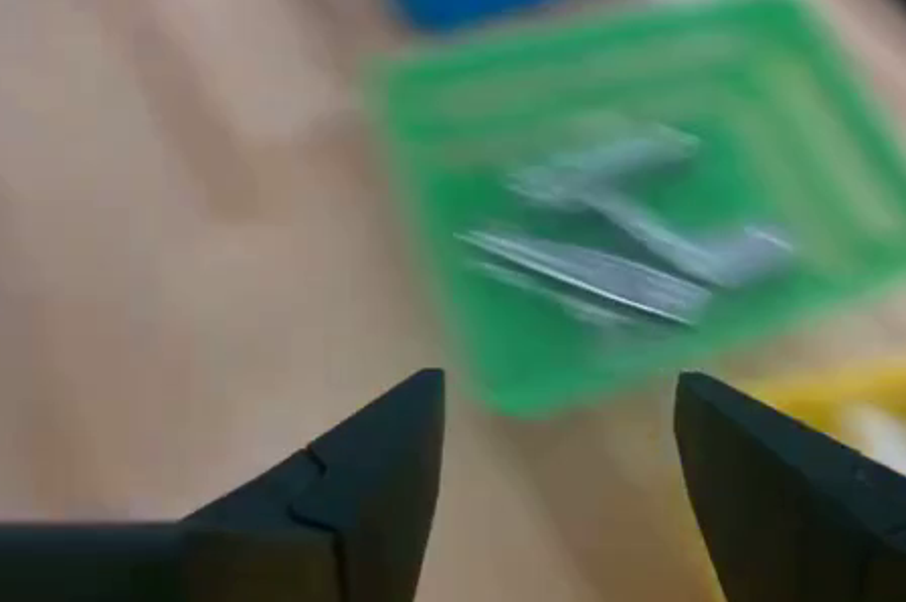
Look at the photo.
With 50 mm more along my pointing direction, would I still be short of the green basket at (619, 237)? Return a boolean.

True

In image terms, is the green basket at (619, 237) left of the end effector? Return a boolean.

False

